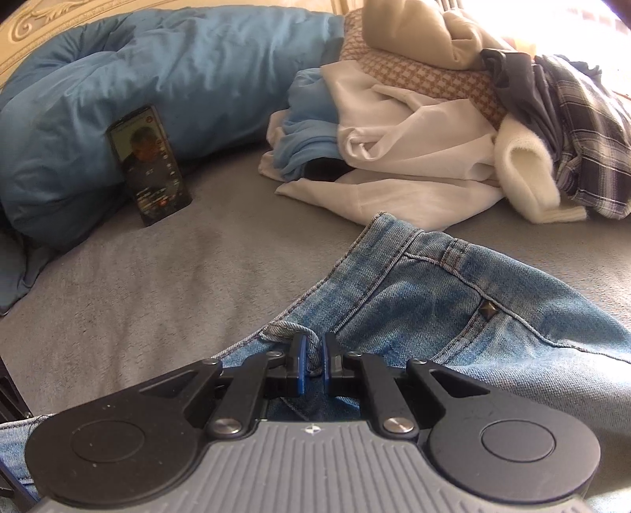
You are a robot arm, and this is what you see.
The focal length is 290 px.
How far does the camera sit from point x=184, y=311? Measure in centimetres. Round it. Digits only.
21
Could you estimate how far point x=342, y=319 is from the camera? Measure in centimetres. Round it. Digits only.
16
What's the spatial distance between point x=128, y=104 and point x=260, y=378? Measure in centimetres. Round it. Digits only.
42
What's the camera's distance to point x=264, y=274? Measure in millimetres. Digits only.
225
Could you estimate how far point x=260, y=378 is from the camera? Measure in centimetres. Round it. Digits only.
8
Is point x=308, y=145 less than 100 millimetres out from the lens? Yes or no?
No.
